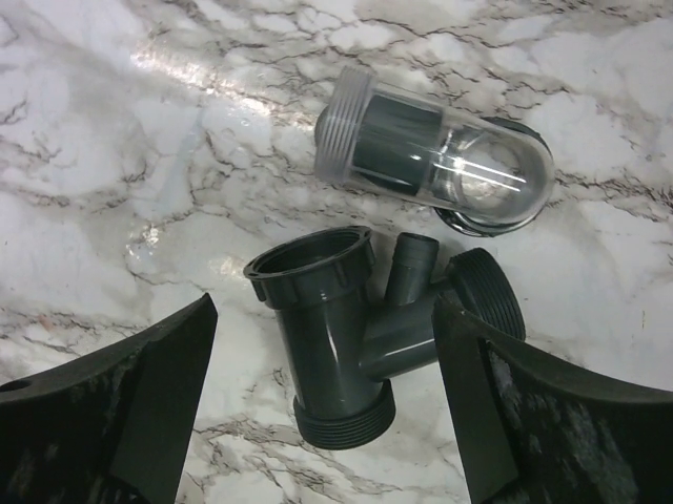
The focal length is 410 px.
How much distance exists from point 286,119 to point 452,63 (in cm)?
9.9

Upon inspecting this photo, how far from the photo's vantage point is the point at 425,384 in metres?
0.266

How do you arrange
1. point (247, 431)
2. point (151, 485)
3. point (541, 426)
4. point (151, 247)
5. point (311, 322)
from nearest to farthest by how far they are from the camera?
point (541, 426) → point (151, 485) → point (311, 322) → point (151, 247) → point (247, 431)

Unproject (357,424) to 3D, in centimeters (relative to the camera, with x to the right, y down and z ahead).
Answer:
(0.9, 8.8, 21.2)

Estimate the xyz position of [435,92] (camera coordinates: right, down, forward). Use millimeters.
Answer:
(55, -92, 234)

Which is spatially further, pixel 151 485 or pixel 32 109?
pixel 32 109

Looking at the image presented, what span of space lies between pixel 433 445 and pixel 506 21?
26.3cm

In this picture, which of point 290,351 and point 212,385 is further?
point 212,385

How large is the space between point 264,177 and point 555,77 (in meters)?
0.176

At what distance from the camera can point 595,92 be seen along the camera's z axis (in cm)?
23.2

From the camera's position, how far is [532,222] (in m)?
0.246

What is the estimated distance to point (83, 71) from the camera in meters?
0.235

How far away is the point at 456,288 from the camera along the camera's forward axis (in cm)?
21.0

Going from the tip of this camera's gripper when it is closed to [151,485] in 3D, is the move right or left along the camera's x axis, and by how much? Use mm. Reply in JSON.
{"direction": "left", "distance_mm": 39}

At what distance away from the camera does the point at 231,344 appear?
264 millimetres

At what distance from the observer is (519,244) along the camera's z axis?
0.249 m

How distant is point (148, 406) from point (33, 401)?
38 mm

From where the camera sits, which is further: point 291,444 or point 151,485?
point 291,444

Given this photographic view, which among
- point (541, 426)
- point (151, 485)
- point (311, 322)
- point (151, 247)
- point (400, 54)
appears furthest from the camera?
point (151, 247)

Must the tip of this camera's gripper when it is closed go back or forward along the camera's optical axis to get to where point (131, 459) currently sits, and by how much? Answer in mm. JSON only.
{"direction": "back", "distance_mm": 60}

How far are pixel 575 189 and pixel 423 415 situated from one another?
0.557ft

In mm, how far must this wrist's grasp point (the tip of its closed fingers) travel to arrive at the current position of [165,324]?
55

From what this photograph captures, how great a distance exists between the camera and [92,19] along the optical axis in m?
0.230

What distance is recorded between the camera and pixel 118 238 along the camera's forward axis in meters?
0.253

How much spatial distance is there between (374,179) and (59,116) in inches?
7.54

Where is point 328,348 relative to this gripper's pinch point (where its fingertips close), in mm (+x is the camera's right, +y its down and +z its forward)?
(1, 27, 55)

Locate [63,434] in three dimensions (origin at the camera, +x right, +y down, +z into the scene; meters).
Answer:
(-0.045, 0.030, 0.067)
